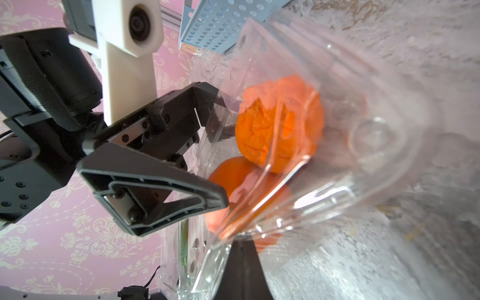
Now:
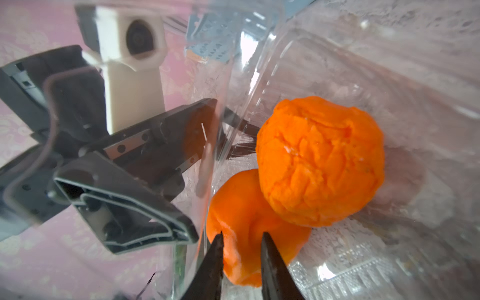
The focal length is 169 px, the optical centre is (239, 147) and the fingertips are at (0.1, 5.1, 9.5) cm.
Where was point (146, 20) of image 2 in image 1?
[147, 4]
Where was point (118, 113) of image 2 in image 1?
[116, 102]
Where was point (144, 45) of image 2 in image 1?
[143, 31]
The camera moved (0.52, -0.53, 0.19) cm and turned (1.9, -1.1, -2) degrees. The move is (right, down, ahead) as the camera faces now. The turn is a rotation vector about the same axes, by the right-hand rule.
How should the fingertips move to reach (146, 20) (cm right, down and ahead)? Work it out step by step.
In image 1: (147, 4)
Lens distortion: small, but non-square pixels can throw off triangulation
Estimated depth: about 10.7 cm
Right of the camera: about -5.9 cm
Down from the camera: about -7.6 cm
Offset = (right, down, depth) - fingertips = (-5.9, -7.6, 10.7) - (0.1, 5.1, 9.5) = (-6.0, -12.7, 1.2) cm
Is that point where the fingertips would close? no
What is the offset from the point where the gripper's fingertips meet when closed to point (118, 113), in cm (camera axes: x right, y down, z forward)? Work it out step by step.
In image 1: (116, 102)
Lens distortion: small
Corrected for the turn = (116, 102) rotated by (-1.9, 1.1, 2) degrees = (123, 104)
Parallax in y = 104 - 113 = -9 px, too small to triangulate
Estimated depth: about 12.8 cm
Right of the camera: about -9.2 cm
Down from the camera: about -2.4 cm
Offset = (right, down, depth) - fingertips = (-9.2, -2.4, 12.8) - (0.1, 5.1, 9.5) = (-9.3, -7.5, 3.3) cm
Is that point where the fingertips would close? no
